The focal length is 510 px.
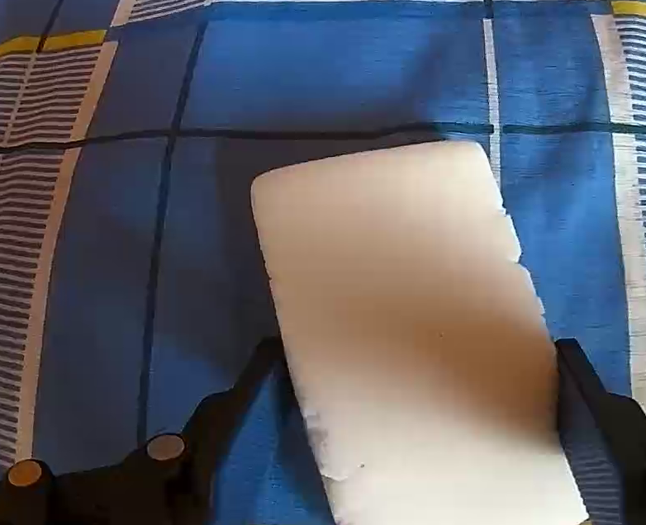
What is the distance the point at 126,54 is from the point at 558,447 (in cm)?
17.8

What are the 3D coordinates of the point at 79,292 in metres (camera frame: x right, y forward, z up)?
(-0.074, 0.141, -0.010)

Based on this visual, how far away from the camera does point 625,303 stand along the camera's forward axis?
114 millimetres

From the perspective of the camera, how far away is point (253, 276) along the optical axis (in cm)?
13.3

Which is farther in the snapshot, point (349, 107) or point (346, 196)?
point (349, 107)

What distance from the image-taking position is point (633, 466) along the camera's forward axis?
6.7 centimetres

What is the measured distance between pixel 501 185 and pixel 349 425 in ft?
0.24

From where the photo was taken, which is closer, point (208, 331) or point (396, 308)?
point (396, 308)

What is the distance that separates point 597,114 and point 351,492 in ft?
0.40

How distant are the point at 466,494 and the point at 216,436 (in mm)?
54

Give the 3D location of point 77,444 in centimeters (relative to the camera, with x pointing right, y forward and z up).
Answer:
(-7.3, 12.9, -5.3)

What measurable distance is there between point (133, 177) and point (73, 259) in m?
0.03

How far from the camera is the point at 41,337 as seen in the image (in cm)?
13.9

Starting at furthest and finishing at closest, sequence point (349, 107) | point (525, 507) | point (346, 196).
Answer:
point (349, 107)
point (346, 196)
point (525, 507)

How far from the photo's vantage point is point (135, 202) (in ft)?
0.48

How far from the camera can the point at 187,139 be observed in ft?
0.48

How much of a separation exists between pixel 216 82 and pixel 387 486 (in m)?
0.12

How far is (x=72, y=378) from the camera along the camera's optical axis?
13.4 cm

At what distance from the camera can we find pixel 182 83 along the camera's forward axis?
153mm

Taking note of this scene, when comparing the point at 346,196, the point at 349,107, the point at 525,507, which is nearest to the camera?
the point at 525,507

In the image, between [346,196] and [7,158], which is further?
[7,158]

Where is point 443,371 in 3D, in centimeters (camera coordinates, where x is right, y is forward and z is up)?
(2.5, 10.6, -2.4)

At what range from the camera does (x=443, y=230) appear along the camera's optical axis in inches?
4.50
